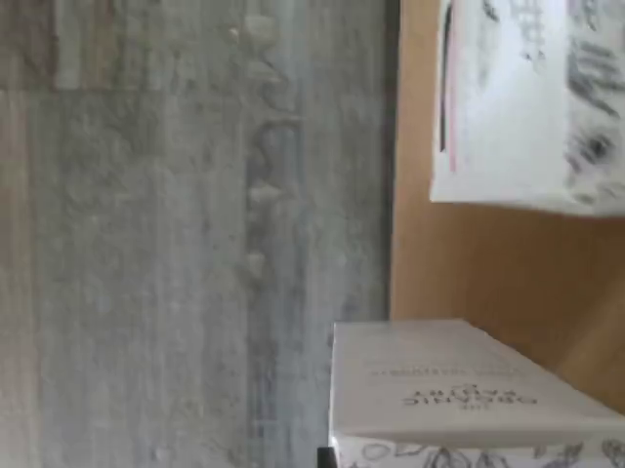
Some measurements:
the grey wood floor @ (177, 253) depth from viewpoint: 40.3 centimeters
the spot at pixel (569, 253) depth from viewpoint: 33.9 centimeters
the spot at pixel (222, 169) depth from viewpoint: 40.0 centimeters
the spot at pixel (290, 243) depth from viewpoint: 40.6 centimeters
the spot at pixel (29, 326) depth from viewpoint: 40.4 centimeters
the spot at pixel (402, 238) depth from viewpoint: 33.9 centimeters
